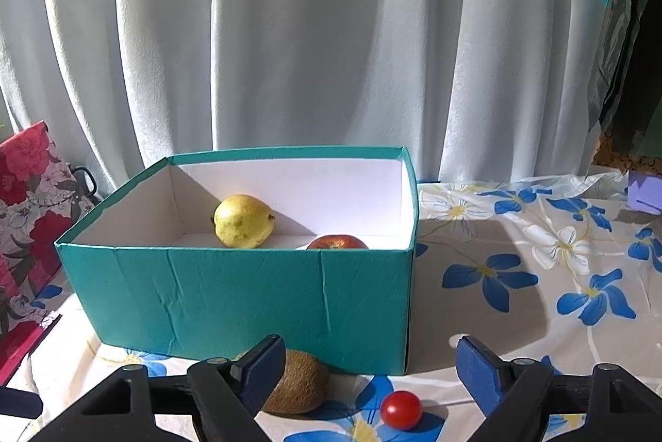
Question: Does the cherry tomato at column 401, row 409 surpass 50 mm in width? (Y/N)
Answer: N

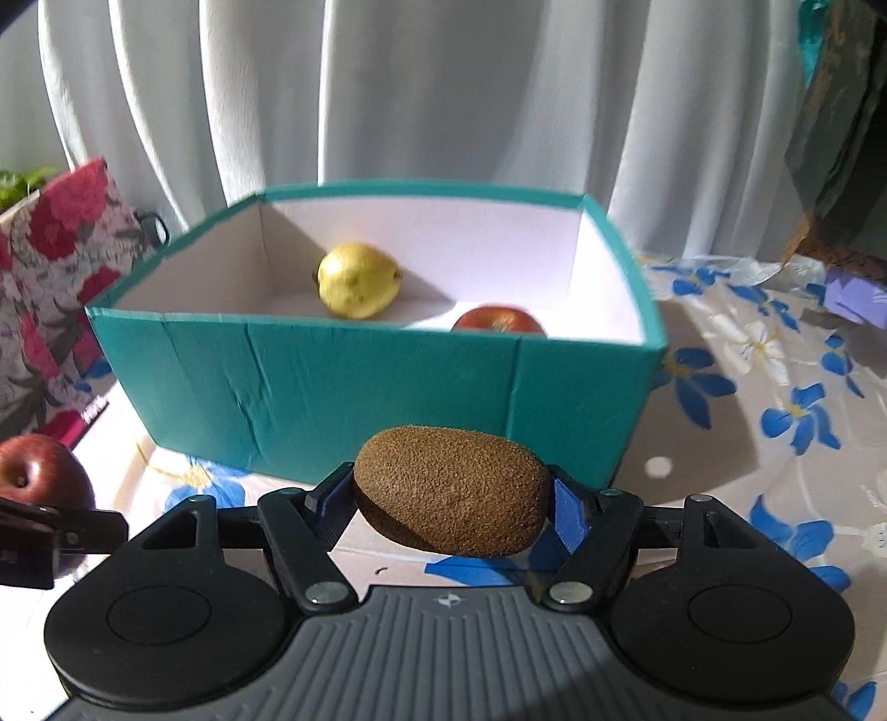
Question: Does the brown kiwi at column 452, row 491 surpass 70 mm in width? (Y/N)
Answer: N

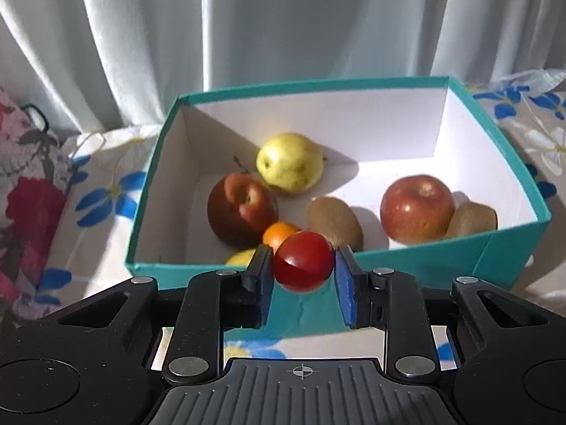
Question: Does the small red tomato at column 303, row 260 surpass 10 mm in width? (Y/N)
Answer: Y

